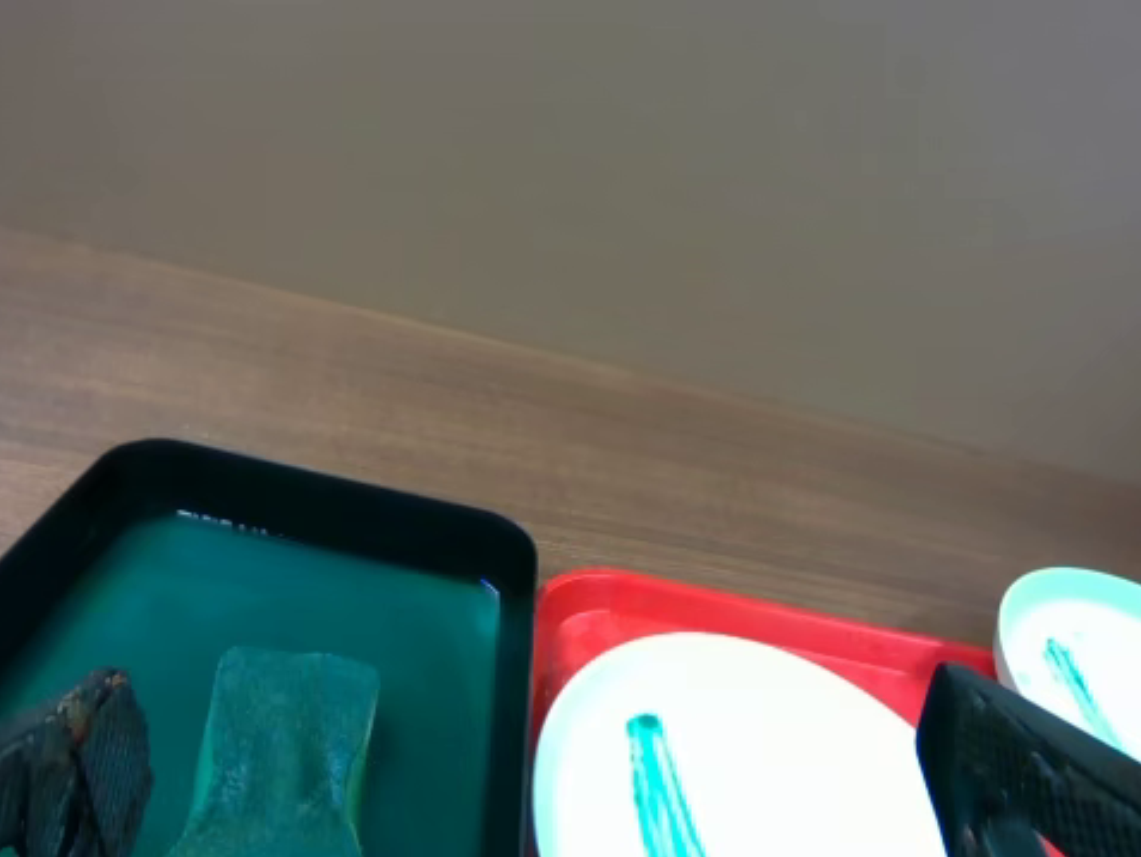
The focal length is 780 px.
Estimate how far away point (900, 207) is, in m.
0.562
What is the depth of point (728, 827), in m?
0.284
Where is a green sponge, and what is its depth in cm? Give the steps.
Location: (290, 707)
Endpoints: (202, 752), (361, 770)
Apparent size = √((361 − 202)² + (770 − 752)²) = 160 px
True size ≈ 4.8 cm
Depth = focal length × true size ÷ apparent size = 780 × 4.8 ÷ 160 = 23.4 cm
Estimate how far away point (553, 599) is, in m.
0.352
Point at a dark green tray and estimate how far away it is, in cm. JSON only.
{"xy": [206, 551], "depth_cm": 33.4}
